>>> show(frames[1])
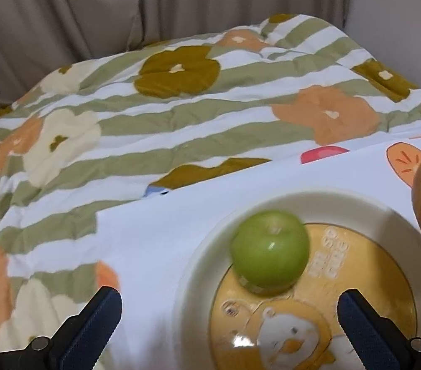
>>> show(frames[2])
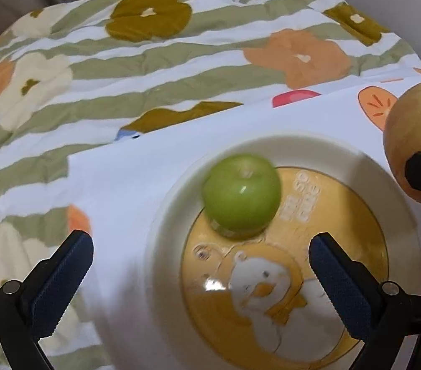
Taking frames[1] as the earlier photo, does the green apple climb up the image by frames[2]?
yes

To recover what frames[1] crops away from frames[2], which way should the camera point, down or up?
down

